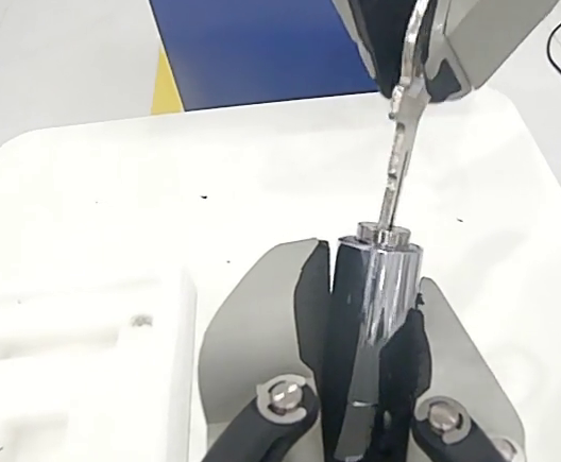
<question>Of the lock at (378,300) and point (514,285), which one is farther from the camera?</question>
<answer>Point (514,285)</answer>
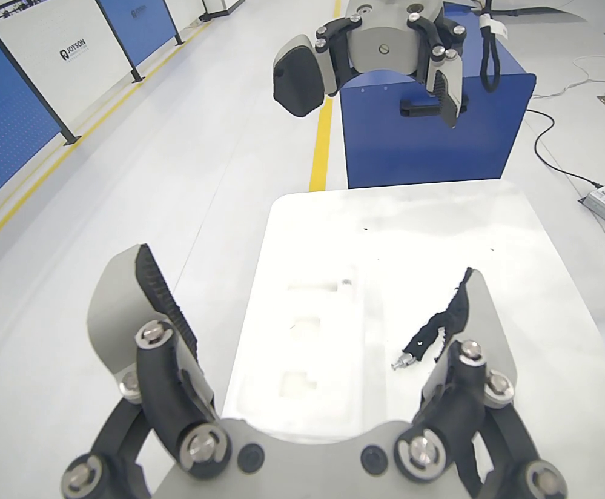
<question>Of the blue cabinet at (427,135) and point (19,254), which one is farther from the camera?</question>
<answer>Point (19,254)</answer>
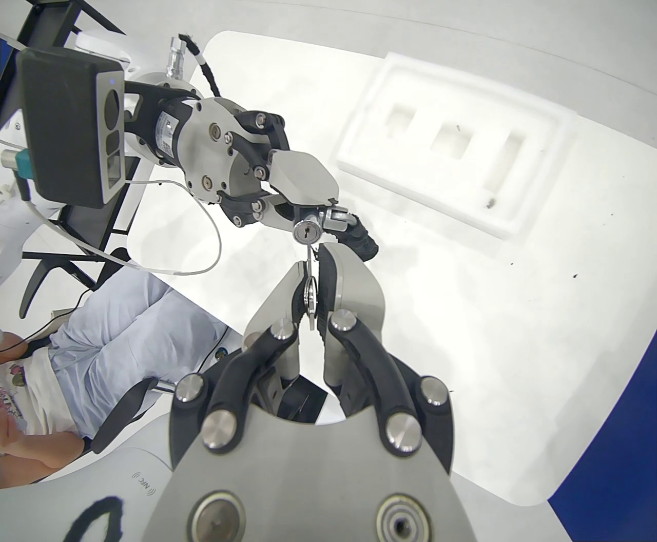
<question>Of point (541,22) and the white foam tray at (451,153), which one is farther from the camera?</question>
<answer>Point (541,22)</answer>
